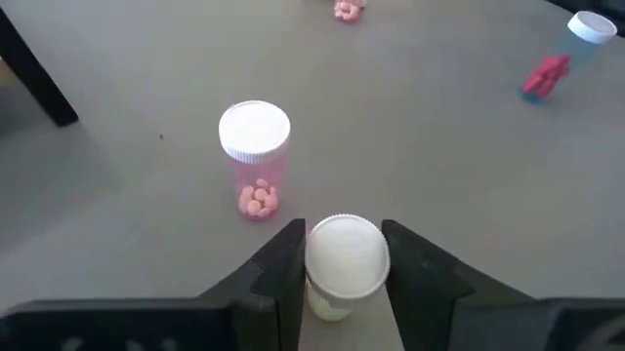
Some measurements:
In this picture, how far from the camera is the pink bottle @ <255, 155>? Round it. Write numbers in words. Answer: Eleven centimetres.
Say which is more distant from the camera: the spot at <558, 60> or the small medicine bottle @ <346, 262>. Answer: The spot at <558, 60>.
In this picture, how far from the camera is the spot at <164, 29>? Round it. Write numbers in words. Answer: Twenty-three centimetres.
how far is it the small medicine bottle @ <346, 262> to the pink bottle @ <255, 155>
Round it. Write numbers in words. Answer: Five centimetres.
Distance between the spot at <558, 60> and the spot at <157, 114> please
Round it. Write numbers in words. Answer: Twenty-seven centimetres.
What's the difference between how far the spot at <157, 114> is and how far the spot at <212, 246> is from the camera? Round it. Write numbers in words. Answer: Four centimetres.
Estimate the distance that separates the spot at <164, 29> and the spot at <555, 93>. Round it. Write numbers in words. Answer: Thirty-one centimetres.
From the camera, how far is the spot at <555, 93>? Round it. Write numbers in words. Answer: Twenty-five centimetres.
